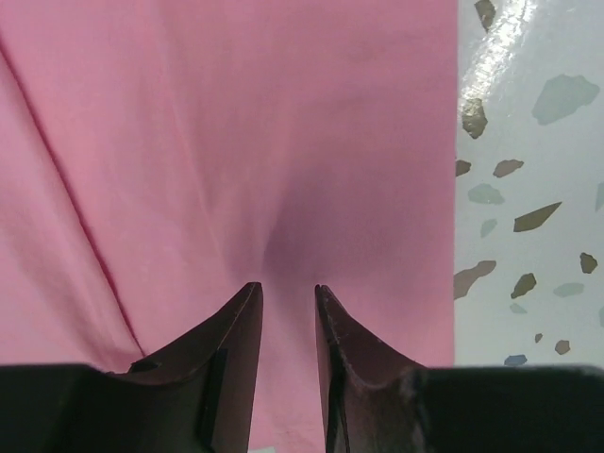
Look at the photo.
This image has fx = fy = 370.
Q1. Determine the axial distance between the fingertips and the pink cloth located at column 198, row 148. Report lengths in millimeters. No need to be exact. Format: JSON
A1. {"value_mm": 40}

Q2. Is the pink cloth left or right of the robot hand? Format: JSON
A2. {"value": "left"}

